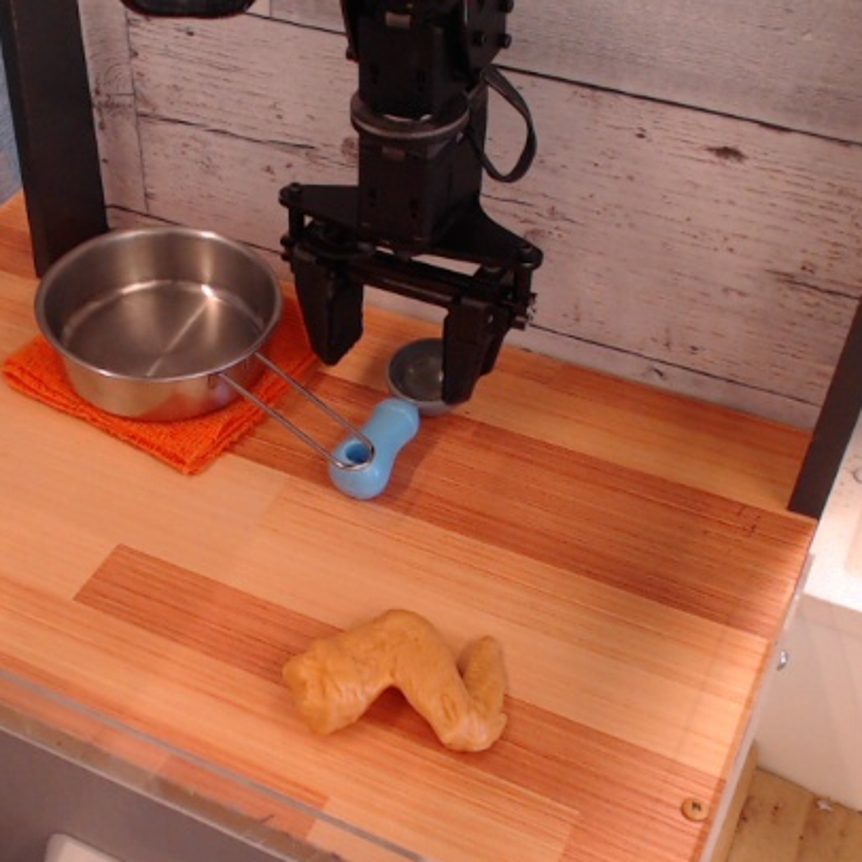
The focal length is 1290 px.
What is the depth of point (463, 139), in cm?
45.0
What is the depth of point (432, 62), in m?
0.410
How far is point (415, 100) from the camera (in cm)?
42.2
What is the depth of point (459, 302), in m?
0.462
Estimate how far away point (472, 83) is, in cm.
42.2
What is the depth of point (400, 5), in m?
0.415
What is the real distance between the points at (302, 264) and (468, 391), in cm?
7.9
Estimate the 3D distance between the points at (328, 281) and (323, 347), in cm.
3.1
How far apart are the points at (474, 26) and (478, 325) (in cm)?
10.4
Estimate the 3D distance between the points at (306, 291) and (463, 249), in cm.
6.8
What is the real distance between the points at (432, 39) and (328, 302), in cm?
11.7
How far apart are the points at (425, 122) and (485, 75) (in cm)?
2.7
